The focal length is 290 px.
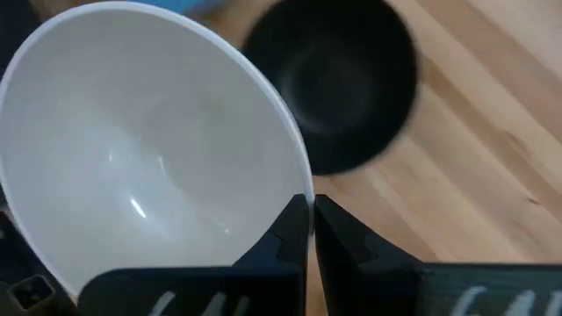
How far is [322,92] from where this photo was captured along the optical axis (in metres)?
0.285

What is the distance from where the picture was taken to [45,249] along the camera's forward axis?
14.2 cm

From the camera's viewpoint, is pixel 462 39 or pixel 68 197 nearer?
pixel 68 197

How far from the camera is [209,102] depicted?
0.138 meters

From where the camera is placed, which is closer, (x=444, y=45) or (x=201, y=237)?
(x=201, y=237)

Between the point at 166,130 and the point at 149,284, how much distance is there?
131mm

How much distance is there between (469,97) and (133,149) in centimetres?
28.8

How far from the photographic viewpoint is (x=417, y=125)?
28.7 cm

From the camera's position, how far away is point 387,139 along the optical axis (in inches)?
9.35

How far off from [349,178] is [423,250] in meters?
0.109

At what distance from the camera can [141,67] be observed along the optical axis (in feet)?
0.418

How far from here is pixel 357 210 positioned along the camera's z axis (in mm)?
316

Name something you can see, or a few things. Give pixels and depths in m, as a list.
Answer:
- black bowl (338, 80): 0.278 m

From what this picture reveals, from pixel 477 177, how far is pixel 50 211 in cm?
33.6

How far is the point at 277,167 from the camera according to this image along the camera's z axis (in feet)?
0.422

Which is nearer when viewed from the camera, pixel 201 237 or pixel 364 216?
pixel 201 237

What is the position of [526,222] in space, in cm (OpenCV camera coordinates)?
(23.1, 6.1, 27.1)

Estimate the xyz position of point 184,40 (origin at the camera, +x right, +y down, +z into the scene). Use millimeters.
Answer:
(-40, -47, 112)
